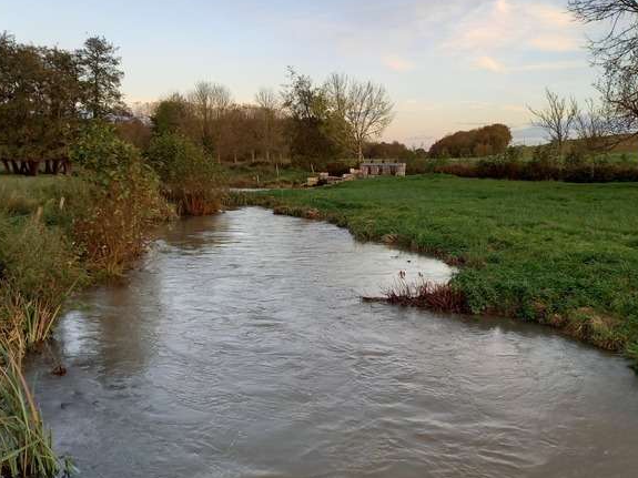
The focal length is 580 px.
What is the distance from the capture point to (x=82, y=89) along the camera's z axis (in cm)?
4264

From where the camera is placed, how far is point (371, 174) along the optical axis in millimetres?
49906

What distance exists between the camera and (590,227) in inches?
638

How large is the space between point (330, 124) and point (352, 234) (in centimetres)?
3467

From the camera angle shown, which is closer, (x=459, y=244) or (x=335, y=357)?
(x=335, y=357)

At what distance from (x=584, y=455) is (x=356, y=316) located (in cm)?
496

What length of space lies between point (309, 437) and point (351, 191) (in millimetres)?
29511

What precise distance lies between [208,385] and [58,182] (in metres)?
11.8

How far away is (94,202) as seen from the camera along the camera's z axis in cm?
1292

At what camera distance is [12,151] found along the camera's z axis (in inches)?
1493

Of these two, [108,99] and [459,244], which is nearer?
[459,244]

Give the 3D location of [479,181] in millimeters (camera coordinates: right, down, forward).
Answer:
(10150, -3619, 37475)

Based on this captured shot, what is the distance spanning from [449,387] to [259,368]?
2.47m

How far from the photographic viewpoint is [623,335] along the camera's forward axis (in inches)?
338

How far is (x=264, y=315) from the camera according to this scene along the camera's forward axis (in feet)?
33.6

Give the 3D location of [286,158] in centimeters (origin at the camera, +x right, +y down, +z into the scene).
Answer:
(-354, -876, 6343)

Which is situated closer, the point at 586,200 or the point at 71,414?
the point at 71,414

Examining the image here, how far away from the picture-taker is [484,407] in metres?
6.64

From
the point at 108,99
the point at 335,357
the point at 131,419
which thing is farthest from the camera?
the point at 108,99

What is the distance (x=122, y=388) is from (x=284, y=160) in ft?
186

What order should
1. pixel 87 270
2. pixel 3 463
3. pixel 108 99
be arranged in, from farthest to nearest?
pixel 108 99 → pixel 87 270 → pixel 3 463

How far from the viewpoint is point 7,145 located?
37913 mm

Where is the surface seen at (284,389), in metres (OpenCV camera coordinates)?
(-0.42, 1.84, 6.99)
